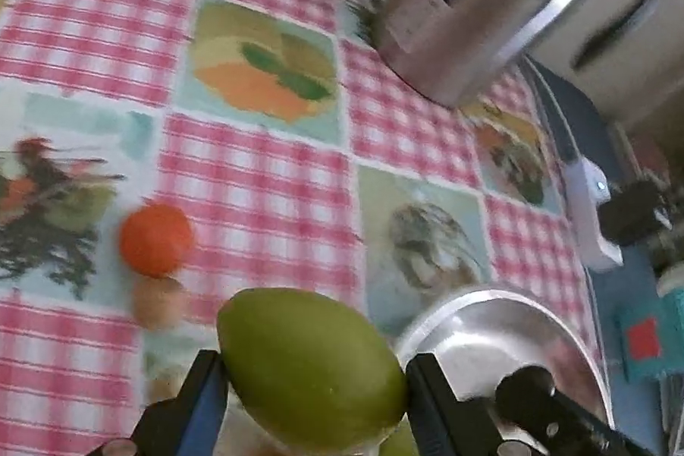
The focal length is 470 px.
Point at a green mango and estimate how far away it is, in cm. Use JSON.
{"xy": [315, 373], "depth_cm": 10.1}
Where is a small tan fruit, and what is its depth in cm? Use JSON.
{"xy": [159, 301], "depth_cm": 19.6}
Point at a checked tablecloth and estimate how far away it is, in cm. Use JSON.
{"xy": [76, 47], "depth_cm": 24.5}
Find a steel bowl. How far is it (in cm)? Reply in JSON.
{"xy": [485, 335], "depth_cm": 29.6}
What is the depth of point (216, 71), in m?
0.285
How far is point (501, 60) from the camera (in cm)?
34.6
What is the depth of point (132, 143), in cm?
24.2
